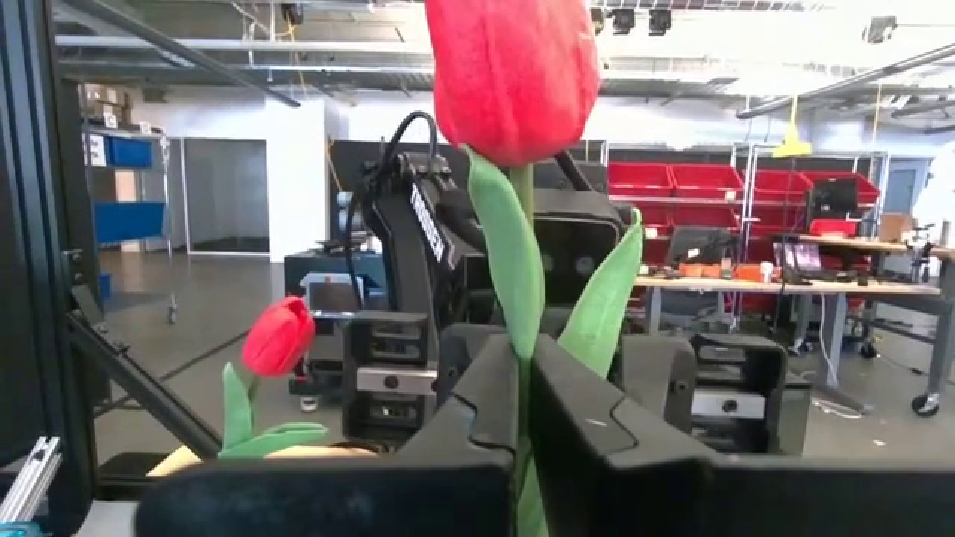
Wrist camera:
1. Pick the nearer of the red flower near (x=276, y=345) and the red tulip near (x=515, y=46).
The red tulip
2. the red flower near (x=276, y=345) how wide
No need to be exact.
3 cm
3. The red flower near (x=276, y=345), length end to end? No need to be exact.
4 cm
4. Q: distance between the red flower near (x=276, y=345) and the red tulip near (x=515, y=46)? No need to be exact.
22 cm
